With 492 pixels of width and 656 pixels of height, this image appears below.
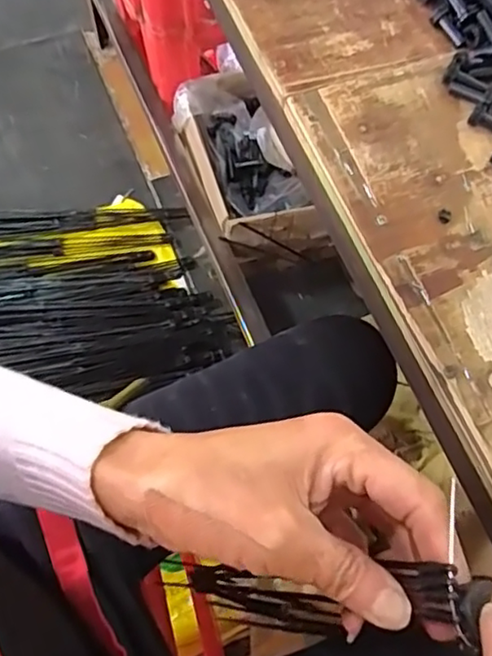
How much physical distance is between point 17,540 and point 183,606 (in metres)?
0.645

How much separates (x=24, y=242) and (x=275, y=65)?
835 mm

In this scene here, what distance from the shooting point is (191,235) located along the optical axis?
1.280 m

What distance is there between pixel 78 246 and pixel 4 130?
320 mm

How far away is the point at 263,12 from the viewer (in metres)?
0.528

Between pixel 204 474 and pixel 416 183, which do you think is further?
pixel 416 183

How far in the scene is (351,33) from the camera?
0.529m

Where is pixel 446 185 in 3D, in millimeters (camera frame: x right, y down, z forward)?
(160, -112, 475)

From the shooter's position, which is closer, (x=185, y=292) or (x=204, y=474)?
(x=204, y=474)

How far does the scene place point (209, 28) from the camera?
3.155 ft

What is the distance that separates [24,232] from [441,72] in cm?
91.9

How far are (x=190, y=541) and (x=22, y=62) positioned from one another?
56.11 inches

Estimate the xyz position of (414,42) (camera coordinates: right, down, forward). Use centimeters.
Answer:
(14.8, -24.8, 52.7)

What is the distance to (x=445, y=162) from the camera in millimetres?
481

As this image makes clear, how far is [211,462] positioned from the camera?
239 mm

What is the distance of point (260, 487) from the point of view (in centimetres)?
23.1

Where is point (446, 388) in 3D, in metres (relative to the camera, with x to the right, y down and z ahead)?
(0.140, 0.042, 0.417)

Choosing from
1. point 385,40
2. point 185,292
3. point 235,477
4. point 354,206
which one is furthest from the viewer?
point 185,292

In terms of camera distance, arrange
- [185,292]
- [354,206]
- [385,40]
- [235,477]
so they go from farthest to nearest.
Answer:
[185,292] > [385,40] > [354,206] > [235,477]

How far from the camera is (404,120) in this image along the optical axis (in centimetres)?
49.6

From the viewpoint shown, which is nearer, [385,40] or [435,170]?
[435,170]

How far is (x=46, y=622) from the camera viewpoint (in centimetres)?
42.3

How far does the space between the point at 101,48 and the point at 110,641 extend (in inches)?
51.73
